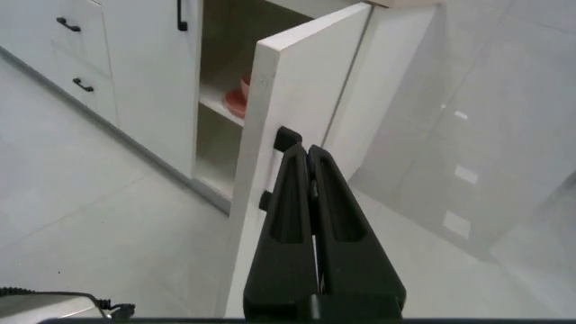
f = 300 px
> Is the point at column 395, row 104 at less than 300 centimeters from the camera? (Y/N)
Y.
> Distance, the point at column 211, row 156 to the point at column 163, row 177 in centimetres? Answer in a sentence.
I'd say 20.3 centimeters.
> What's the z-distance of the point at column 211, row 156 from the camera in centimetres? Tell me briefly.
Somewhere near 105.2 centimeters.
> From where this photo was taken, how far away is the point at column 397, row 175 in centimetres? Tell me briefly.
About 125.1 centimeters.
> the depth at the point at column 92, row 130 in centimetres? Tell me briefly.
Roughly 120.9 centimeters from the viewpoint.
> Estimate depth: the point at column 163, row 177. (in centimetres) Tell me briefly.
Looks like 107.8 centimeters.
> Estimate the camera's range to the point at column 457, row 169. (in centimetres) Answer in a sentence.
It's about 110.6 centimeters away.
> Distance of the point at column 463, row 118 from the lens in centimetres? Answer in a sentence.
I'd say 101.8 centimeters.
